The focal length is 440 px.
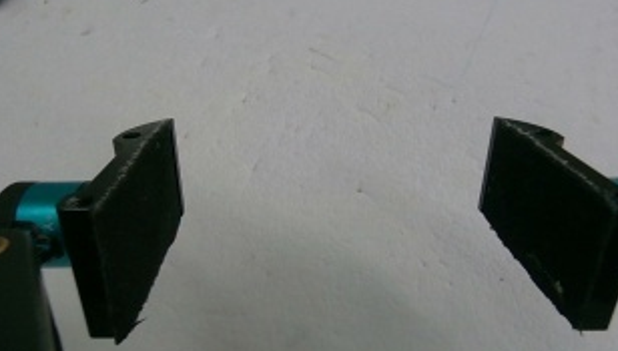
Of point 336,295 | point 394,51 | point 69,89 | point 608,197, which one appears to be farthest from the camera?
point 394,51

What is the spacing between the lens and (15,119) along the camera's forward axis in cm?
15.6

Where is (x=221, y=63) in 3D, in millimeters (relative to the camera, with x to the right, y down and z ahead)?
(-37, -47, 182)

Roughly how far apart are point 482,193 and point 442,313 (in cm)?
4.1

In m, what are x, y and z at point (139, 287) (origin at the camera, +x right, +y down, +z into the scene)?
(-0.033, 0.022, 0.083)

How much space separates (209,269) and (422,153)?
8.7 cm

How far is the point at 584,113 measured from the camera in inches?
7.24

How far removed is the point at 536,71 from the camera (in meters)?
0.197

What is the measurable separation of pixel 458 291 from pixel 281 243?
0.184ft

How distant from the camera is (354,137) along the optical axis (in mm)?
166

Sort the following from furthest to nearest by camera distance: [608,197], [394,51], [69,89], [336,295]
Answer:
[394,51] > [69,89] > [336,295] > [608,197]

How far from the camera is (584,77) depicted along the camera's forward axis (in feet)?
0.647

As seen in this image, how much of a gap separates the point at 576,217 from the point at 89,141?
0.485 ft

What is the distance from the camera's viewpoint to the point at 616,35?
0.218 metres

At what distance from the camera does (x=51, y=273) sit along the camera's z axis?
0.114m

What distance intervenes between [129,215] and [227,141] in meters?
0.081

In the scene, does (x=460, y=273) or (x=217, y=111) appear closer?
(x=460, y=273)

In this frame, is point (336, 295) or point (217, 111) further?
point (217, 111)

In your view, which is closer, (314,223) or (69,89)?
(314,223)

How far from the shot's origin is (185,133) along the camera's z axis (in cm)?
15.9

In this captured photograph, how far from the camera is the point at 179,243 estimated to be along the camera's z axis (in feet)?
0.442

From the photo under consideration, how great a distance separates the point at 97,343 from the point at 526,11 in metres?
0.238

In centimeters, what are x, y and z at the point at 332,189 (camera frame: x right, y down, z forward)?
(0.8, 0.5, 15.2)
